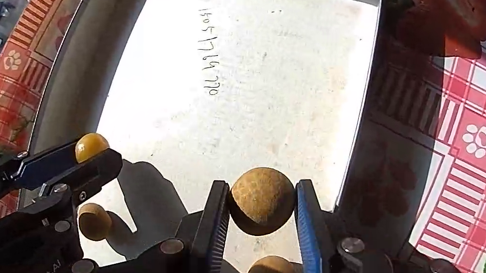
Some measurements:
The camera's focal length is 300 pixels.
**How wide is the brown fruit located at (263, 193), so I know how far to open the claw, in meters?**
0.025m.

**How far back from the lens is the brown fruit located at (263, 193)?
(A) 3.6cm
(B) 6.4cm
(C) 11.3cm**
(C)

